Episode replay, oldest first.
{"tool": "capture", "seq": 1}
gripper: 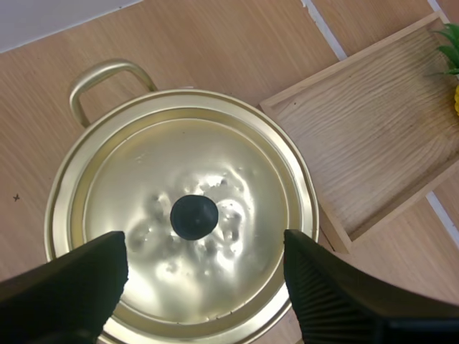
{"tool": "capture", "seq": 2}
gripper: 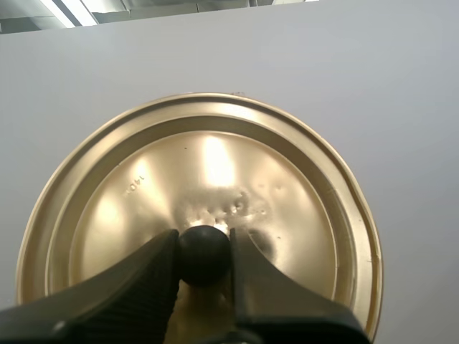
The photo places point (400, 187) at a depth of 41 centimeters.
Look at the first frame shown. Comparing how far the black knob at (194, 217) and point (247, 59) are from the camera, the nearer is the black knob at (194, 217).
